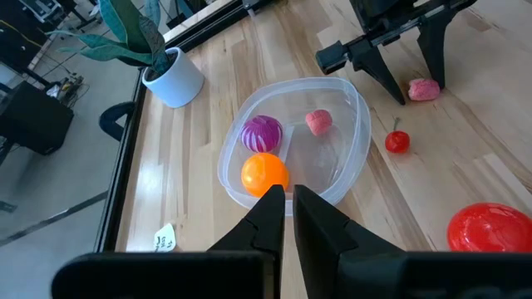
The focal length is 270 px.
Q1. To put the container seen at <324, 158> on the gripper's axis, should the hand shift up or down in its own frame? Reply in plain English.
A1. In the gripper frame, pointing straight at the container seen at <324, 158> requires the gripper to move down.

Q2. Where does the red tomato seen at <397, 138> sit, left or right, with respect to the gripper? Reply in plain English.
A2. The red tomato seen at <397, 138> lies to the gripper's right.

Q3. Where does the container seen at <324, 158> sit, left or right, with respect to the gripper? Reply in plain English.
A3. The container seen at <324, 158> lies to the gripper's right.

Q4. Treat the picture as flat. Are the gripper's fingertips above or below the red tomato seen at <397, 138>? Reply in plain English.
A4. The gripper's fingertips appear below the red tomato seen at <397, 138> in the picture.

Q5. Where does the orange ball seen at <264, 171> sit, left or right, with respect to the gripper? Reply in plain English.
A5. The orange ball seen at <264, 171> lies to the gripper's left.

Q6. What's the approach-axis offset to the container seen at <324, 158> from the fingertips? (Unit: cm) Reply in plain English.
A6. The forward distance from the fingertips along the approach axis to the container seen at <324, 158> is 20 centimeters.

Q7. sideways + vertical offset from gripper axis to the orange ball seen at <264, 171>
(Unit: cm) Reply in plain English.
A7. Aligning the claw with the orange ball seen at <264, 171> in the end effector's frame takes 1 centimeter to the left and 6 centimeters down.

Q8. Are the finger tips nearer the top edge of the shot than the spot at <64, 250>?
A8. Yes.

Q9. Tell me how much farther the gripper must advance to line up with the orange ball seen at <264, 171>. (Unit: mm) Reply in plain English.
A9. Counting only the direction the gripper points, the orange ball seen at <264, 171> is ahead of the jaw tips by 173 millimeters.

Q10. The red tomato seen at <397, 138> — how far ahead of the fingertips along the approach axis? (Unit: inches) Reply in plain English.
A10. Projected onto the approach axis, the distance from the fingertips to the red tomato seen at <397, 138> comes to 6 inches.

